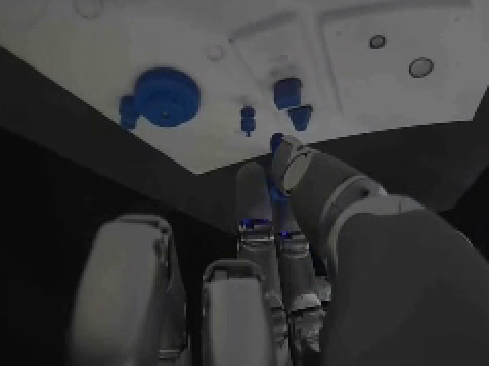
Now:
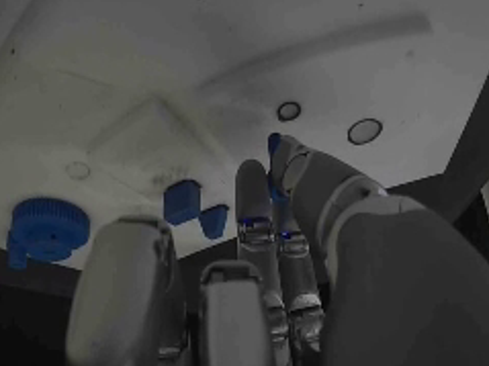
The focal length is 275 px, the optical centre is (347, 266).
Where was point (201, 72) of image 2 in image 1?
[331, 4]
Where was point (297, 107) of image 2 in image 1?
[383, 40]
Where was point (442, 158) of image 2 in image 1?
[472, 106]
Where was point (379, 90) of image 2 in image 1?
[435, 40]
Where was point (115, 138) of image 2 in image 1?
[258, 32]
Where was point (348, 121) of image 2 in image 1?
[411, 58]
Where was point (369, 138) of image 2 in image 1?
[423, 73]
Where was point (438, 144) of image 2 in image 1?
[470, 92]
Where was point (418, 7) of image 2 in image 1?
out of view
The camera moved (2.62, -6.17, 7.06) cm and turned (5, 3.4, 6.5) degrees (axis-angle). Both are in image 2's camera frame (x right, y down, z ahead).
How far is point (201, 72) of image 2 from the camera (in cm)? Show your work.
In image 1: (331, 4)
Lens distortion: too large to triangulate
Depth by eye: about 9.7 cm
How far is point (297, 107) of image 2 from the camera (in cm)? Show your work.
In image 1: (383, 40)
Lens distortion: too large to triangulate
Depth by eye: about 12.8 cm
